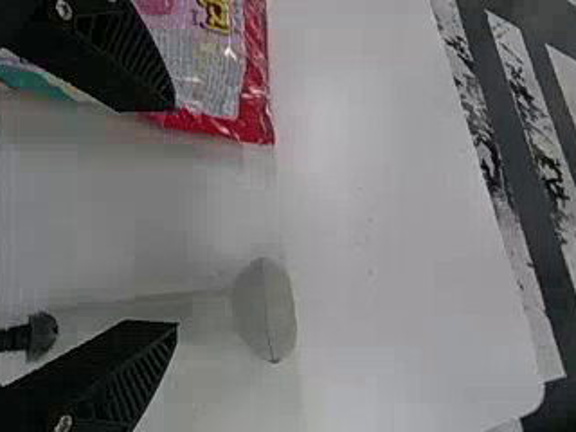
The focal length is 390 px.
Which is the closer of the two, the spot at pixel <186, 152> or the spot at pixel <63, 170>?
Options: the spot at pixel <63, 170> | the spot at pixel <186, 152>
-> the spot at pixel <63, 170>
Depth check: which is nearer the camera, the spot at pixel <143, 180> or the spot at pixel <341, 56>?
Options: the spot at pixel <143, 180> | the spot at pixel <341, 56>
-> the spot at pixel <143, 180>
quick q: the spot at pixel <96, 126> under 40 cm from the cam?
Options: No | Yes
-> Yes
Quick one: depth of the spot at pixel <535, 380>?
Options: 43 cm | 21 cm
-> 43 cm
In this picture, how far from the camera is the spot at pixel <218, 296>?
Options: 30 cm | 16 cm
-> 30 cm
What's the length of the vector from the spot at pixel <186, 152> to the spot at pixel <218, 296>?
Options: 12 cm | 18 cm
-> 12 cm
